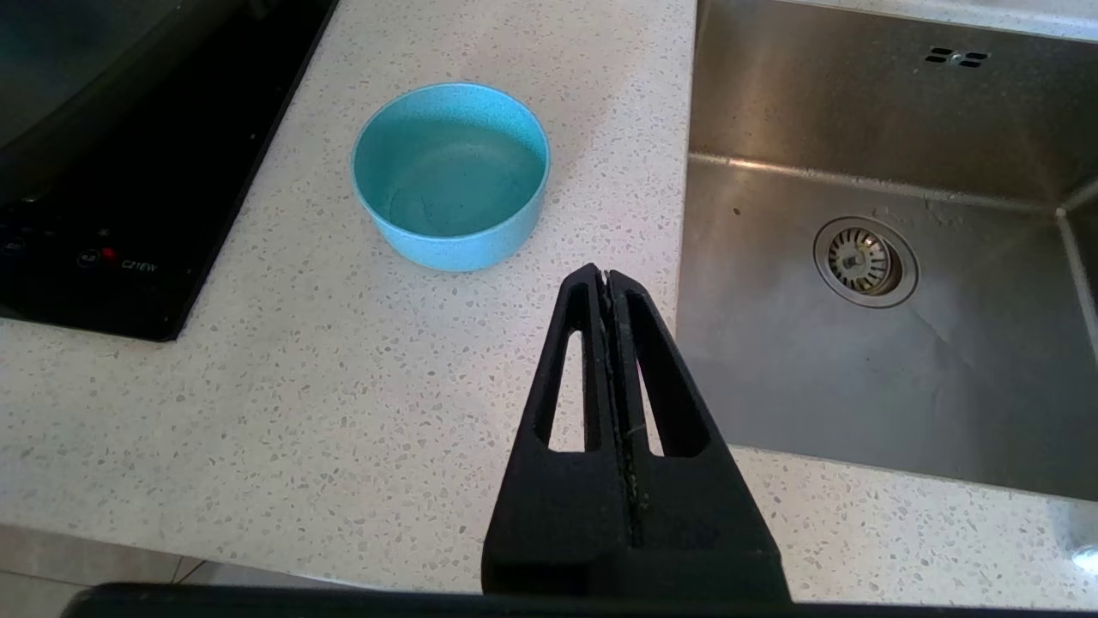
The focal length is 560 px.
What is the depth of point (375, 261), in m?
0.333
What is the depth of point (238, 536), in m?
0.265
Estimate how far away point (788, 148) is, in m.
0.499
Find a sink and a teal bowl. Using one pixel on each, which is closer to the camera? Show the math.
Sink: at (866, 258), depth ≈ 47.9 cm
Teal bowl: at (450, 175), depth ≈ 34.2 cm
Depths: 34.2 < 47.9
Closer to the camera: teal bowl
